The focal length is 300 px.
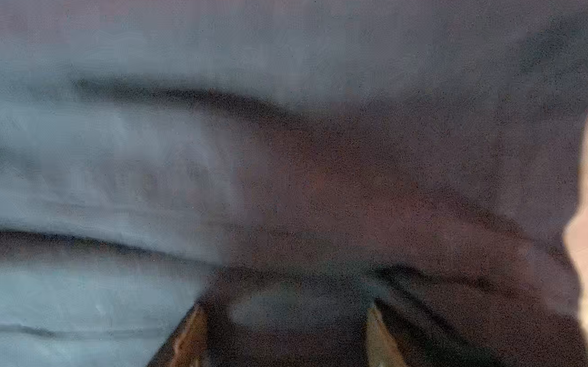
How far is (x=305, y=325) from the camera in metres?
0.102

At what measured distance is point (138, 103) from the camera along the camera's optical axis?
0.089 m

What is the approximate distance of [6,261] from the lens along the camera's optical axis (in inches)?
3.82

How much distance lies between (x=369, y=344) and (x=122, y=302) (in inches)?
3.15

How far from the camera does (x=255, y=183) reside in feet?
0.308

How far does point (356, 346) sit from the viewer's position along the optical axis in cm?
10.3

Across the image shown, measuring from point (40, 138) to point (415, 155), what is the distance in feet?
0.379

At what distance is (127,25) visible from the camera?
0.081 metres

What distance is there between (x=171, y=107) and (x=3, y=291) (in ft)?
0.261

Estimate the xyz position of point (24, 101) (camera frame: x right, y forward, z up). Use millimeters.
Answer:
(-80, 85, 23)

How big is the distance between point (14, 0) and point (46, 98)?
28 mm

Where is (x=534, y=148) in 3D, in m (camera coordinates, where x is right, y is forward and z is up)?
(0.072, 0.094, 0.010)

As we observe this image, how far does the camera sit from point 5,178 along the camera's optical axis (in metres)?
0.091

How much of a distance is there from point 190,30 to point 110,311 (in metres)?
0.089

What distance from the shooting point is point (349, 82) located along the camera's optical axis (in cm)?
9.1

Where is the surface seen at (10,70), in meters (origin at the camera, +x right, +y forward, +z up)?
(-0.082, 0.081, 0.031)

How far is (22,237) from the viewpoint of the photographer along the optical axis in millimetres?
98

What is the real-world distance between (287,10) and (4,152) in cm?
9.5
